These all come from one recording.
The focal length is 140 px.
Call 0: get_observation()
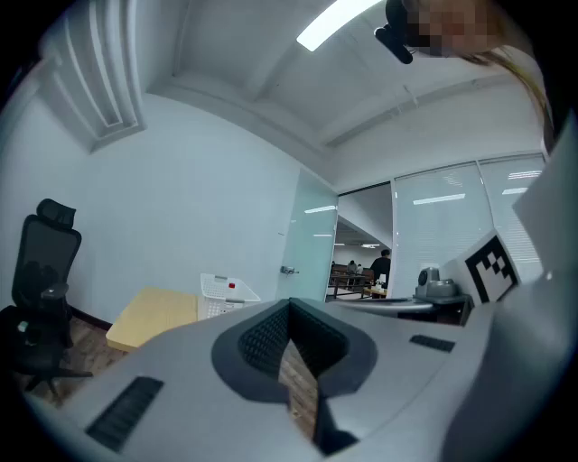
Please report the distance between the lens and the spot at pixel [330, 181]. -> Roughly 2.39 m.
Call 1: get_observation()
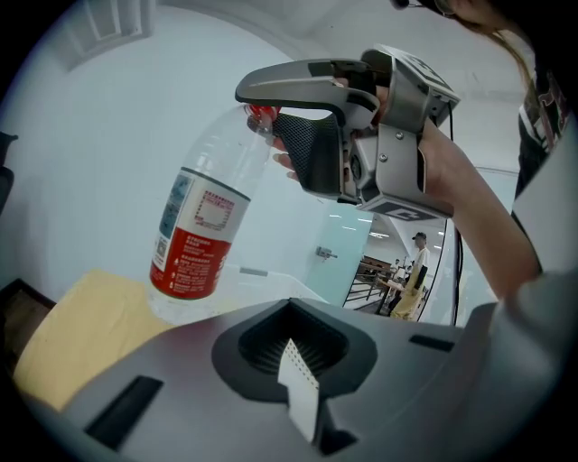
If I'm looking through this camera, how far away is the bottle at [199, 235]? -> Roughly 0.10 m.
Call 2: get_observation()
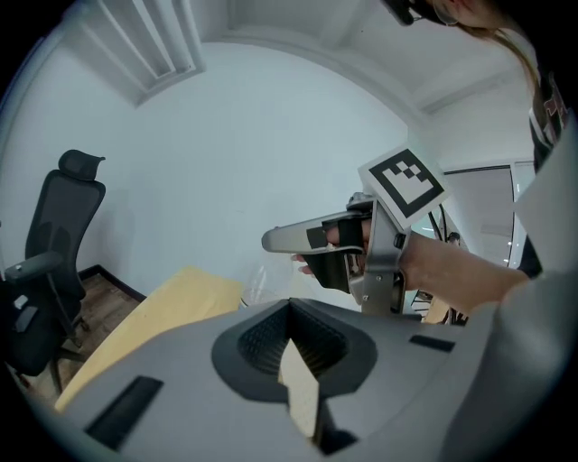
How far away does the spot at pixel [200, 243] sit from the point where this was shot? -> Roughly 0.78 m.
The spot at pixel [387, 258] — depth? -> Roughly 0.10 m.
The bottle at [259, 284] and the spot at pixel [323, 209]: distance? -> Roughly 0.67 m.
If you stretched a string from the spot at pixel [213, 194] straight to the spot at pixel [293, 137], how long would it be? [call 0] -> Roughly 1.68 m.
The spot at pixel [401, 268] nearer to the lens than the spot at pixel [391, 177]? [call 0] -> Yes.
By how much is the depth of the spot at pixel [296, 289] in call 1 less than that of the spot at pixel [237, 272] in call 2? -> 0.48 m.
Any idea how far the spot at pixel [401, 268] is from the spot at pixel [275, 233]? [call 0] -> Roughly 1.49 m.
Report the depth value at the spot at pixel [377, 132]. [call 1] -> Roughly 0.08 m.
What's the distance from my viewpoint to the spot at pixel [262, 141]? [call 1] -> Roughly 0.11 m.
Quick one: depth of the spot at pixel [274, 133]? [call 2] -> Roughly 0.77 m.
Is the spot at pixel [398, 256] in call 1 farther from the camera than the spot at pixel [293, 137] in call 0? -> Yes.
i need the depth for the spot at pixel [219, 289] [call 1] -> Roughly 0.29 m.
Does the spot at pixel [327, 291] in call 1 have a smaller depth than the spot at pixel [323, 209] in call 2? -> No.
